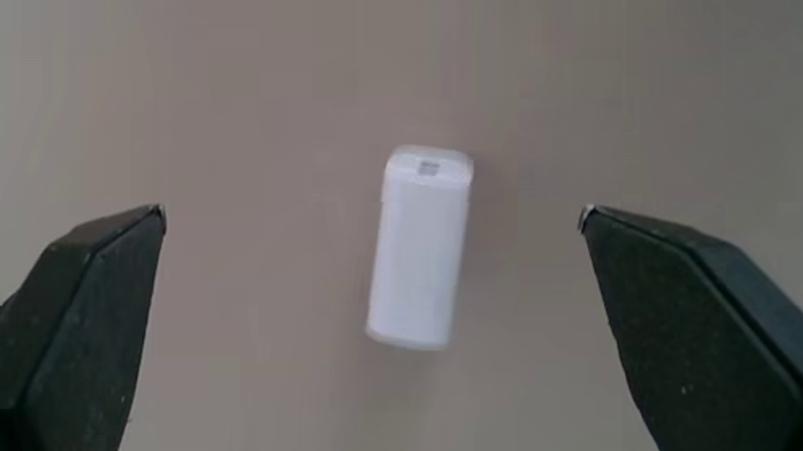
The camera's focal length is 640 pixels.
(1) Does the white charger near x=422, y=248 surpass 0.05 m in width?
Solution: no
